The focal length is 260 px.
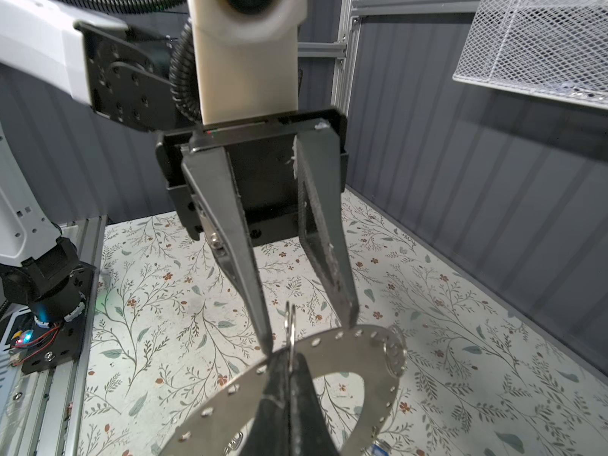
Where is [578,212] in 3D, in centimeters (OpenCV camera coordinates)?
(43.8, -2.3, 43.4)

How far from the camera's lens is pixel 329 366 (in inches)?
4.91

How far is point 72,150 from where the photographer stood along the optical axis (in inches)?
22.64

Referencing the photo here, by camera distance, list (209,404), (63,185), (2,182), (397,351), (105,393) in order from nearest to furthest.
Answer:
(209,404) → (397,351) → (2,182) → (105,393) → (63,185)

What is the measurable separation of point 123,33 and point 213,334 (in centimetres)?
39.6

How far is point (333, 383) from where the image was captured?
1.275 ft

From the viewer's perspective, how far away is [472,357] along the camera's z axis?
0.440 m

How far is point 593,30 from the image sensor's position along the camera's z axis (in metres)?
0.304

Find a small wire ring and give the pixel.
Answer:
(290,326)

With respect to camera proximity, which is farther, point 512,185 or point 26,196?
point 512,185

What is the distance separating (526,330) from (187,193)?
1.999 ft

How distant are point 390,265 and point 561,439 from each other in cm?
32.7

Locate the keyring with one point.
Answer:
[384,394]

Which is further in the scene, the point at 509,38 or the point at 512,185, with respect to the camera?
the point at 512,185

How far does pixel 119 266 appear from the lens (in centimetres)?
53.4

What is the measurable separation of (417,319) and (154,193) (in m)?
0.723

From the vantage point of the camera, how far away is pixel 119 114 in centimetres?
19.3

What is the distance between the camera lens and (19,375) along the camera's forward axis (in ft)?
1.170

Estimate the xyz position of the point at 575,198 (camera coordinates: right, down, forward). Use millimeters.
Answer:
(432, -45, 433)
